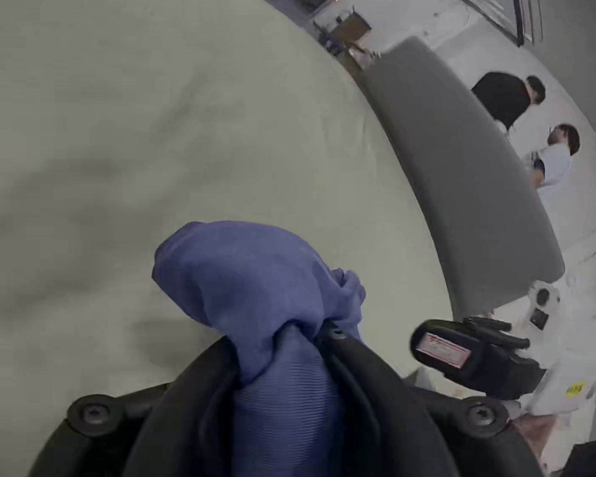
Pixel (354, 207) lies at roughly 49.2cm from the camera.
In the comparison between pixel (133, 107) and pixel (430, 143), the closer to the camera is pixel (133, 107).
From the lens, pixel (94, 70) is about 15.9cm away.
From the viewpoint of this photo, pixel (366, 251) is 45.9cm away.
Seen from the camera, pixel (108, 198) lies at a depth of 15.8cm.
